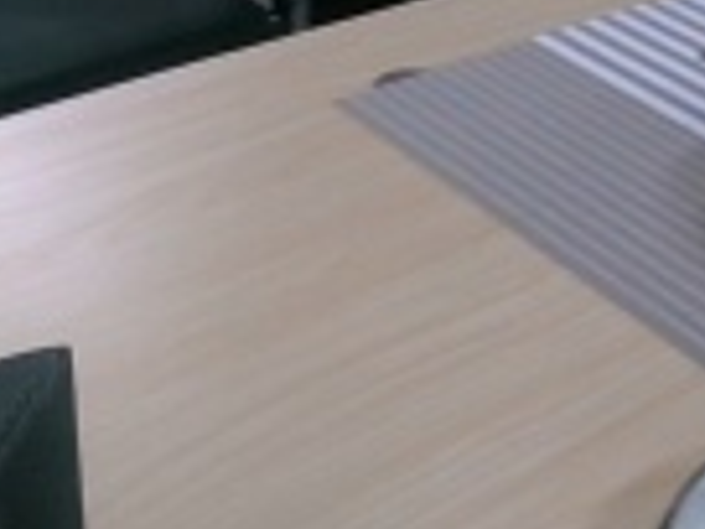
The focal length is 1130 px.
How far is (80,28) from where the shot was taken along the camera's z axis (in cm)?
111.2

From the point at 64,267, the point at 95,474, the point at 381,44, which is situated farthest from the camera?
the point at 381,44

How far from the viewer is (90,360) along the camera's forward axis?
41.9 cm

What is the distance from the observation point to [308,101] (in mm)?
589

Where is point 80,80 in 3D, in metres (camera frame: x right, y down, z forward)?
(-0.256, -0.171, 1.064)

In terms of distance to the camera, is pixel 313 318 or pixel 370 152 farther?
pixel 370 152

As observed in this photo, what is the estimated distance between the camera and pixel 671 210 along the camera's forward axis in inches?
21.35

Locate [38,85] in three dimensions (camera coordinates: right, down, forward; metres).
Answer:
(-0.287, -0.162, 1.032)

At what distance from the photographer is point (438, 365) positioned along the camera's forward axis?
43.9cm

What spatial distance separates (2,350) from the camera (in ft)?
1.375

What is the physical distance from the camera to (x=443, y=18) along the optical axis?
68.2cm

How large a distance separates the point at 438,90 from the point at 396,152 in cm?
7.0

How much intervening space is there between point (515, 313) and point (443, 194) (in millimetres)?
87

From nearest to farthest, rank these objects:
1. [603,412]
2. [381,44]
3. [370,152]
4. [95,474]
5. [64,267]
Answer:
[95,474]
[603,412]
[64,267]
[370,152]
[381,44]

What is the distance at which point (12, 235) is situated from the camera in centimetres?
47.4

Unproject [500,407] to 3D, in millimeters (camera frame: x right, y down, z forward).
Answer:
(55, 54, 423)

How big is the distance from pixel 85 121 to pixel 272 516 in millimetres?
259

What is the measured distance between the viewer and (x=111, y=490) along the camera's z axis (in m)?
0.371

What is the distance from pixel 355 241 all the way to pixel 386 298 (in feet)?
0.129

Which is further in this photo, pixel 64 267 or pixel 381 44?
pixel 381 44

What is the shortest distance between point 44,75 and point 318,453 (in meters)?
0.736

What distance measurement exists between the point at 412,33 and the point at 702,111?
16.8 centimetres

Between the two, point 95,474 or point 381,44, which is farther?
point 381,44
